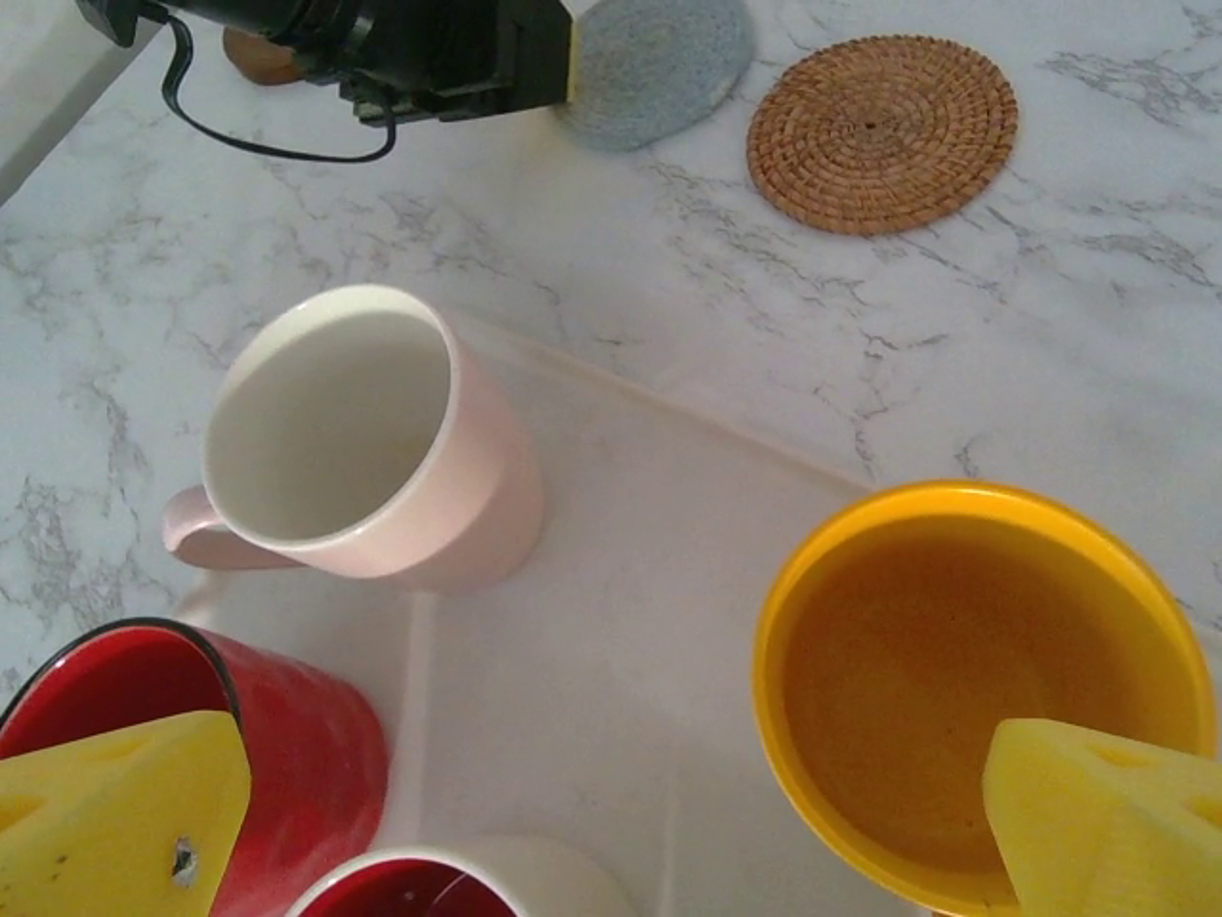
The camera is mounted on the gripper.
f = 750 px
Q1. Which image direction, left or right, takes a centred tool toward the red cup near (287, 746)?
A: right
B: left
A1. B: left

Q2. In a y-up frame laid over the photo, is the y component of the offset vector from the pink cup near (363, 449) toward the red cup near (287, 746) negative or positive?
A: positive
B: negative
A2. B: negative

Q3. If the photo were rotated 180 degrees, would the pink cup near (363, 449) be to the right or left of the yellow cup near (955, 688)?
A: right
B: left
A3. A: right

